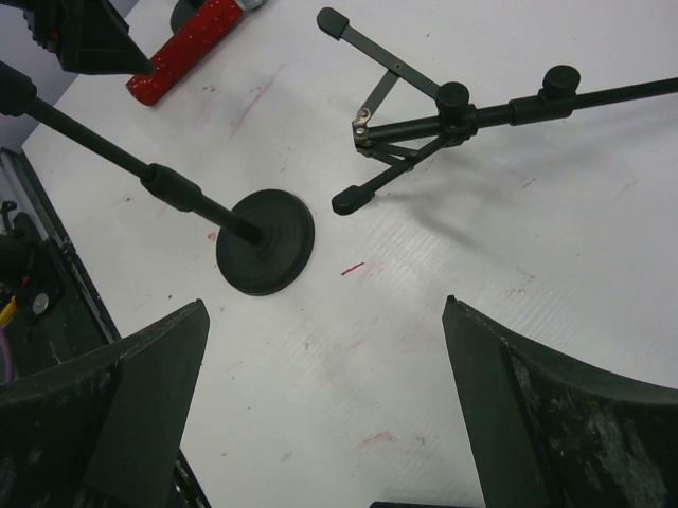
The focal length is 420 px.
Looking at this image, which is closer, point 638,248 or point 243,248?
point 638,248

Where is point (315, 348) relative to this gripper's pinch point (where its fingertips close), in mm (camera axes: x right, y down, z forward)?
(-18, 62, 217)

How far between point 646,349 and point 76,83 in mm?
851

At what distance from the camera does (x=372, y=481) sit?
12.34 inches

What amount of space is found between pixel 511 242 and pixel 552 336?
0.076m

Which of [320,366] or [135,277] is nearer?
[320,366]

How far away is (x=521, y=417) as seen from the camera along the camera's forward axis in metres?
0.087

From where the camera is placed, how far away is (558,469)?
73 millimetres

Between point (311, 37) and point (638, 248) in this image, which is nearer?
point (638, 248)

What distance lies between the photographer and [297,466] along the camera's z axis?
0.341 metres

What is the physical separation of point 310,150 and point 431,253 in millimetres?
176

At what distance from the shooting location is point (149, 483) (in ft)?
0.340

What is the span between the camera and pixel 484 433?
0.109m

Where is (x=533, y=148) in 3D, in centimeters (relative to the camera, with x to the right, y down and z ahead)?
(15.7, -8.8, 33.8)

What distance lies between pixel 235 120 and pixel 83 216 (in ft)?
0.870

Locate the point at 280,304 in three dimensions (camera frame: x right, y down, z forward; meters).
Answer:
(-0.059, 0.046, 0.395)

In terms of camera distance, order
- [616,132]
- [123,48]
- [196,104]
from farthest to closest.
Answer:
1. [196,104]
2. [123,48]
3. [616,132]

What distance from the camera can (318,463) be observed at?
0.335 meters

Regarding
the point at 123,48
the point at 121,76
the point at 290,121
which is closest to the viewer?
the point at 123,48

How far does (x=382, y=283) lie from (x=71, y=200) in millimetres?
499

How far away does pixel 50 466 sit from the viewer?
0.069 metres

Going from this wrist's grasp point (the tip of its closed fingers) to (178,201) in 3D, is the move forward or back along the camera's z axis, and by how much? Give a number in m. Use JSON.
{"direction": "forward", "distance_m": 0.161}

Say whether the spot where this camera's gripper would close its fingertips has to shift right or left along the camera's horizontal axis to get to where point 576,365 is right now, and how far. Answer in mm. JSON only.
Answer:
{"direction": "right", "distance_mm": 56}

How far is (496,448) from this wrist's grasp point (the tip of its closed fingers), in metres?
0.071

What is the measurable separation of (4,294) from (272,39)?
0.506 metres

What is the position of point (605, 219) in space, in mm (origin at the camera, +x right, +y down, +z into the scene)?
(192, -27, 300)

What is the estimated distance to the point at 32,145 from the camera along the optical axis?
27.27 inches
